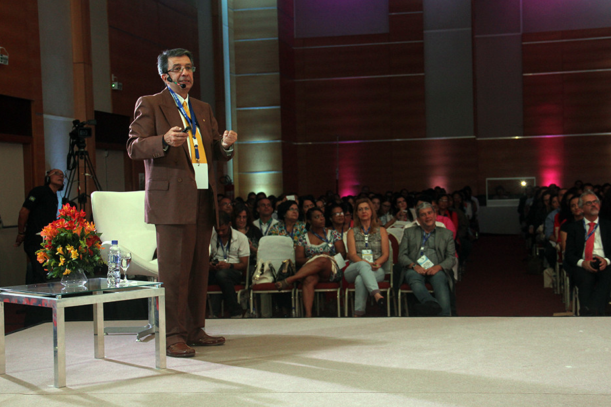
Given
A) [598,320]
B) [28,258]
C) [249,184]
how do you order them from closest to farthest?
1. [598,320]
2. [28,258]
3. [249,184]

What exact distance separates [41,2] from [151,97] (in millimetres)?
4968

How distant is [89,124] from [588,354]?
6.18 meters

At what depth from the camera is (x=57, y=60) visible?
305 inches

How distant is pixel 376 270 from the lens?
18.0 feet

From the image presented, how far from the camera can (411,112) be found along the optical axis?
1463cm

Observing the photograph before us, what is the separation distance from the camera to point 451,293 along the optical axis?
17.7 ft

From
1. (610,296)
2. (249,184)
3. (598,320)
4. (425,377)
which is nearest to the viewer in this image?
(425,377)

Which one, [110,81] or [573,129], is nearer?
[110,81]

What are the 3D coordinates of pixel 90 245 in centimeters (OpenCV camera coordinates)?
(-108, 21, 330)

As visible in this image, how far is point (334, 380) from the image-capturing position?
9.22 ft

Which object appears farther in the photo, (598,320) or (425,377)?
(598,320)

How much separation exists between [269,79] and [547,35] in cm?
631

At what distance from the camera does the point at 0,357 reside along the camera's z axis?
3.16m

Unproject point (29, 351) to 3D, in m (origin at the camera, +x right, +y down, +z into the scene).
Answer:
(-1.52, 0.82, 3.64)

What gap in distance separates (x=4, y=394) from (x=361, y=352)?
1.66 metres

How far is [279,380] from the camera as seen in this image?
9.31 feet

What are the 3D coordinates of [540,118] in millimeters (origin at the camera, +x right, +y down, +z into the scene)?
(5292, -1925, 14677)

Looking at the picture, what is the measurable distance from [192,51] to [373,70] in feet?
15.2

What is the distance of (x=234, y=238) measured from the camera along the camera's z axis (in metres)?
5.98

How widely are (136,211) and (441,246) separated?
8.14ft

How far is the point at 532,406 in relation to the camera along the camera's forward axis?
7.83ft
